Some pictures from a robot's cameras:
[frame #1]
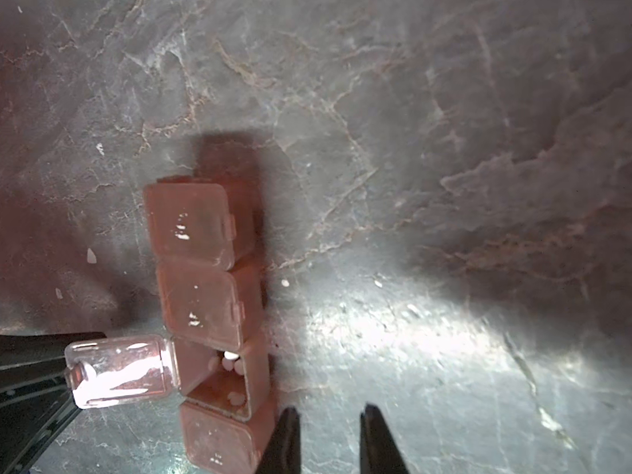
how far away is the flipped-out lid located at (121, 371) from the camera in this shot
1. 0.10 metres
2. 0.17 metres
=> 2.
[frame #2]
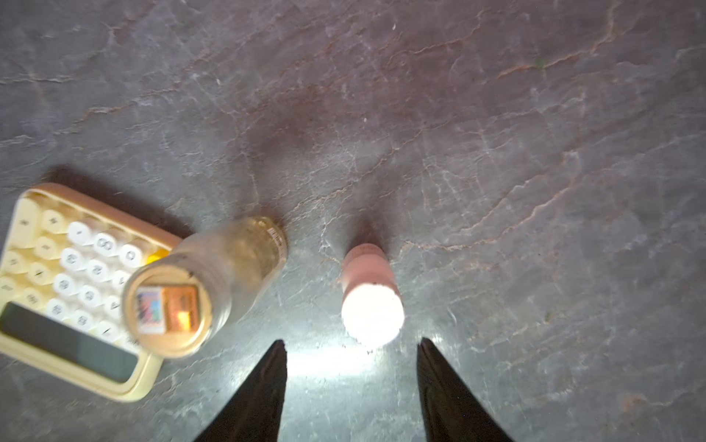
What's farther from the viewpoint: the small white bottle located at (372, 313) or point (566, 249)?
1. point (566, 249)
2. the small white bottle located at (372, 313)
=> 1.
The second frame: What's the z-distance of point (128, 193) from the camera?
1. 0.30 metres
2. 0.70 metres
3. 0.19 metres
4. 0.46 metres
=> 3.
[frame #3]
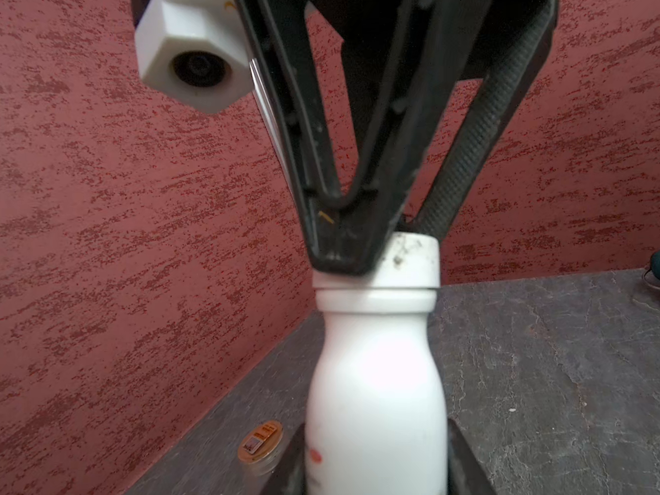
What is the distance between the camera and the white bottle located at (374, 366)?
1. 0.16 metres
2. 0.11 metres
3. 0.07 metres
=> 3.
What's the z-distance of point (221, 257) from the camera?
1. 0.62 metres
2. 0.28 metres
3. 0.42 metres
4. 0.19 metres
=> 1.
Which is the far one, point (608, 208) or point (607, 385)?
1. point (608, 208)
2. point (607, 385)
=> 1.
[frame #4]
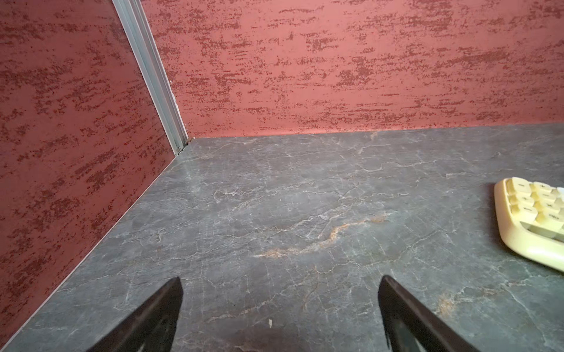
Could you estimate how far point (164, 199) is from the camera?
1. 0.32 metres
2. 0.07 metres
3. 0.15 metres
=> 1.
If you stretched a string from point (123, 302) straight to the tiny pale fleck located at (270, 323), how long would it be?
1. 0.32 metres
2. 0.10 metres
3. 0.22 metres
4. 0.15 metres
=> 4.
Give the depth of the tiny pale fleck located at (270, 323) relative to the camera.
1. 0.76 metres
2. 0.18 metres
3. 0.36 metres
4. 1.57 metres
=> 2.
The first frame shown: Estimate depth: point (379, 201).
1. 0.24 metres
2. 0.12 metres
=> 2.
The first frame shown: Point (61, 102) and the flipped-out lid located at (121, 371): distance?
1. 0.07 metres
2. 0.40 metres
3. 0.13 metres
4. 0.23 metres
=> 3.
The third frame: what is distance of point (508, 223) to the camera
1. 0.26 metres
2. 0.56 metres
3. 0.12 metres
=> 2.
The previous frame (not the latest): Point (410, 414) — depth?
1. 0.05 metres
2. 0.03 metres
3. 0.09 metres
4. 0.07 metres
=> 4.
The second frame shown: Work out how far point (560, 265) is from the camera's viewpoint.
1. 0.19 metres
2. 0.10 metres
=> 1.
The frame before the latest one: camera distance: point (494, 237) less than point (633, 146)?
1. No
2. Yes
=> 1.
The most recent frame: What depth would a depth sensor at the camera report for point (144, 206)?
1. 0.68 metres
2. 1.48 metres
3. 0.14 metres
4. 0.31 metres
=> 4.
